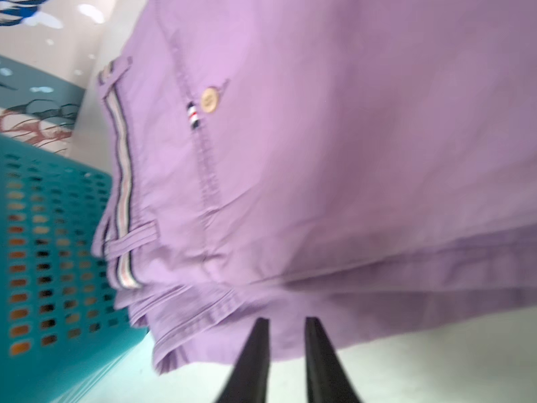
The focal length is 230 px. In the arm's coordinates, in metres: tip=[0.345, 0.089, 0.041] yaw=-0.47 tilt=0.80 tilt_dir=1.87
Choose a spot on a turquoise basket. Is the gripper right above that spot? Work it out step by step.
Turquoise basket: pixel (51, 332)
Spot straight below the gripper: (310, 311)
Gap right in the image ≈ -0.167 m
Gap up in the image ≈ -0.031 m
Image right, in the arm's axes = (cos(yaw), sin(yaw)) = (cos(-0.47), sin(-0.47)) = (0.892, -0.453)
Image up, in the arm's axes = (-sin(yaw), cos(yaw)) = (0.453, 0.892)
Move = gap right × image right + gap up × image up = -0.167 × (0.892, -0.453) + (-0.031) × (0.453, 0.892) = (-0.163, 0.048) m
Goal = tip + move = (0.345, 0.089) + (-0.163, 0.048) = (0.182, 0.137) m
Length of the move = √((-0.163)² + 0.048²) = 0.170 m
Lined up (within 0.02 m)? 0.170 ≥ 0.02, so no
